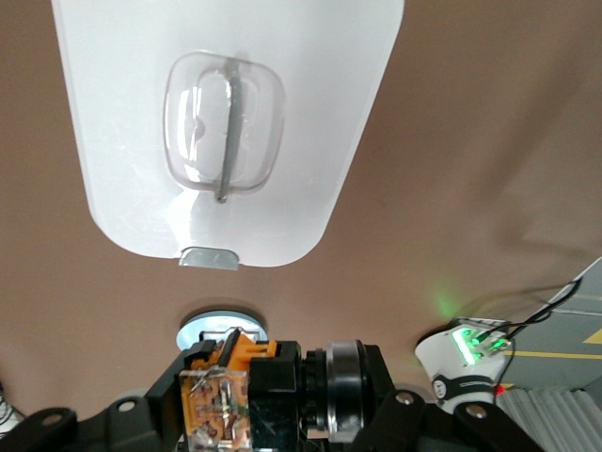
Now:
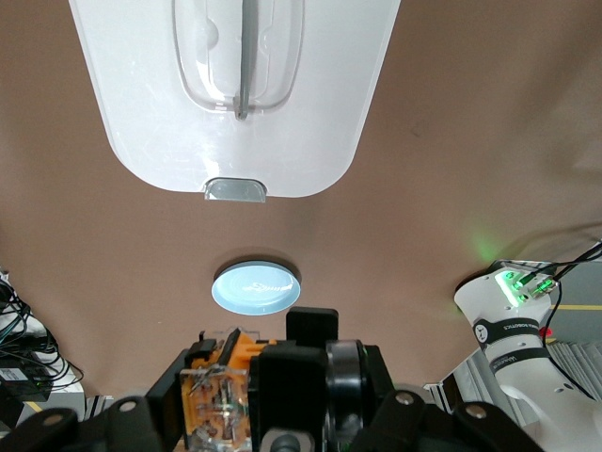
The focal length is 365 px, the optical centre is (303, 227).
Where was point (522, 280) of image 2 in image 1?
[478, 337]
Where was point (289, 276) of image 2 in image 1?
[255, 325]
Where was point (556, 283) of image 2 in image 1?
[509, 342]
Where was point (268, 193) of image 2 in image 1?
[241, 262]
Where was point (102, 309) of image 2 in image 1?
[58, 352]
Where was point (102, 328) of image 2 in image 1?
[57, 371]
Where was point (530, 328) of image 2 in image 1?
[484, 385]
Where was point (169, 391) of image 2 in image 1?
on the gripper
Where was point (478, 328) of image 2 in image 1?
[436, 383]
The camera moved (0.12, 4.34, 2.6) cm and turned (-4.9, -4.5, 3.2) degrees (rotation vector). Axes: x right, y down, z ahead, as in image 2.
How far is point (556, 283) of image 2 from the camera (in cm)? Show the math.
Same point in image 1: (509, 342)
Lens distortion: small
With the camera's turn undone = (509, 342) rotated by (4.9, 4.5, -3.2) degrees = (549, 301)
Shift in y = 301 − 283 = 18 px
Pixels from centre = 301 − 227 = 74 px
Depth = (focal length × move down − pixels from centre × move ahead) ÷ shift = (365 × 4.34 − 74 × 2.6) ÷ 18 = (1584.1 − 192.4) ÷ 18 = 1391.7 ÷ 18 = 77.3 cm
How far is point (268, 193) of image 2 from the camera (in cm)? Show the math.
Same point in image 1: (241, 262)
Lens distortion: small
With the camera's turn undone = (241, 262) rotated by (4.9, 4.5, -3.2) degrees = (272, 233)
Shift in y = 233 − 193 = 40 px
Pixels from centre = 233 − 227 = 6 px
Depth = (focal length × move down − pixels from centre × move ahead) ÷ shift = (365 × 4.34 − 6 × 2.6) ÷ 40 = (1584.1 − 15.6) ÷ 40 = 1568.5 ÷ 40 = 39.2 cm
